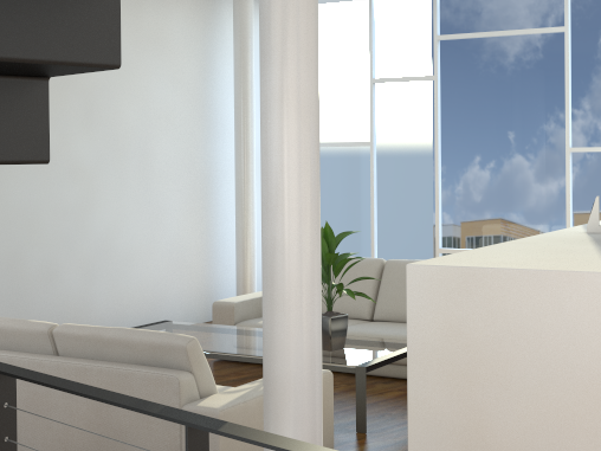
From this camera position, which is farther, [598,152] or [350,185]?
[350,185]

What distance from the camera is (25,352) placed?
4057mm

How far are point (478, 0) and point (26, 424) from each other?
16.3 feet

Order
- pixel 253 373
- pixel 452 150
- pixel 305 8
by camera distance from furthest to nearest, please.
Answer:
1. pixel 452 150
2. pixel 253 373
3. pixel 305 8

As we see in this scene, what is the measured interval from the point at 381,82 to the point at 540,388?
17.4 feet

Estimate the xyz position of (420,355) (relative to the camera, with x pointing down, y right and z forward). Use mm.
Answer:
(392, 364, 3180)

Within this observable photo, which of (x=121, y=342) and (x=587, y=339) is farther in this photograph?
(x=121, y=342)

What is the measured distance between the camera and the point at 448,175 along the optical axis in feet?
25.8

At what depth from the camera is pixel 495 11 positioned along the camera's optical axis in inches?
299

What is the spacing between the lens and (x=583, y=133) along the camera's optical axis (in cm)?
732

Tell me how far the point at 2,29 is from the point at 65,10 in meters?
0.12

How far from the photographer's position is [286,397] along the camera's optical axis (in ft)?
8.51

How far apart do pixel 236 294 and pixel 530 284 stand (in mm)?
5112

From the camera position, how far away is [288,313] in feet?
8.46

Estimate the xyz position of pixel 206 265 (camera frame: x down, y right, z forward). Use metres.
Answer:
(0.29, -0.68, 7.63)

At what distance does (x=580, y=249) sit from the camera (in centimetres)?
361

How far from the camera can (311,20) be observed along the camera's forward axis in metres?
2.56

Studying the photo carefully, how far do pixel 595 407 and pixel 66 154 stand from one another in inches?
166

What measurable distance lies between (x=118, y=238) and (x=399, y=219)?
2.32 metres

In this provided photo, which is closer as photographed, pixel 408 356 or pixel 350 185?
pixel 408 356

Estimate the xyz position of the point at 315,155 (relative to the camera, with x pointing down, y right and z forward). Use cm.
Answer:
(-17, 4, 259)

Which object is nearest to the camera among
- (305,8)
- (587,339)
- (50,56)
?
(50,56)

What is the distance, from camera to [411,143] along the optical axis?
8.00 meters
